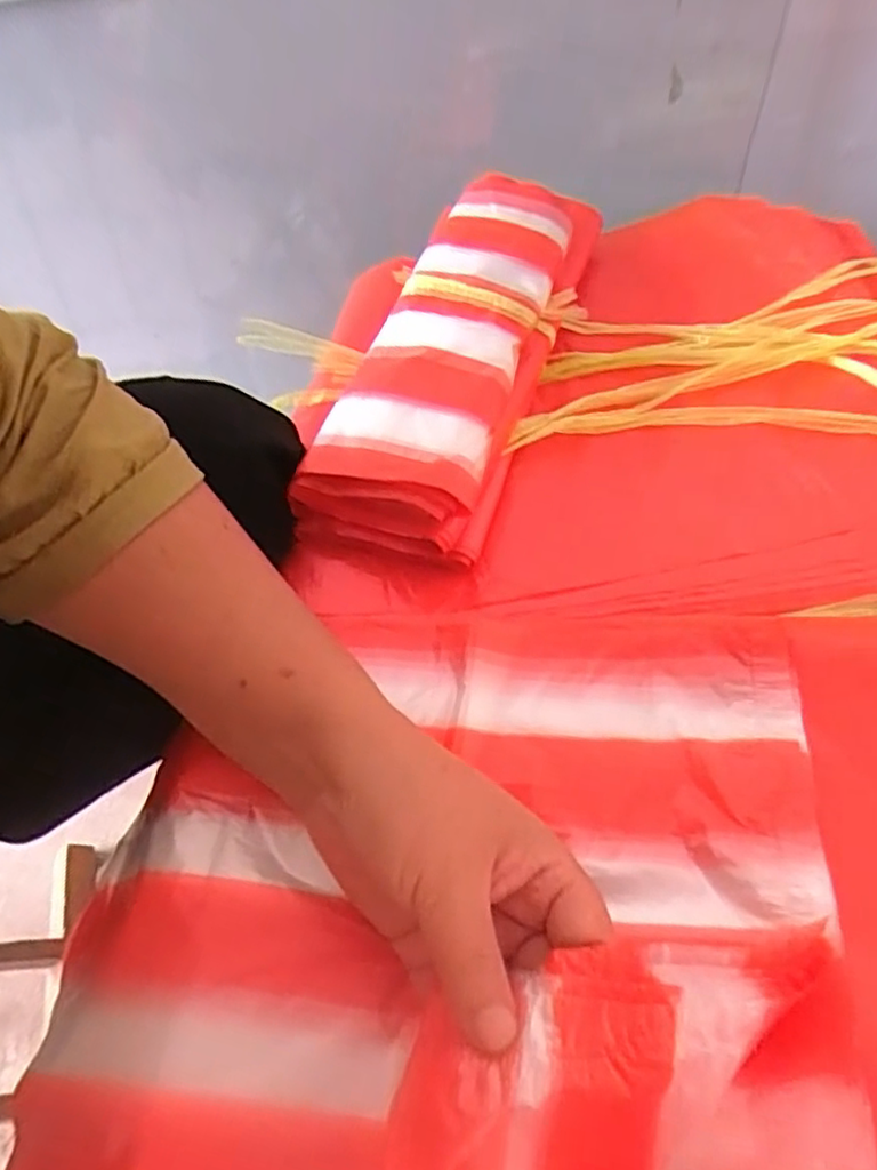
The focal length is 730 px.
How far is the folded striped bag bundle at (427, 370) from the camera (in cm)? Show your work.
Edges: (513, 179), (372, 552)
Physical size ≈ 27.2 cm
Apparent size = √((513 - 372)² + (552 - 179)²) = 399 px
Distance from the camera = focal length · physical size / apparent size = 730 · 27.2 / 399 = 49.8 cm
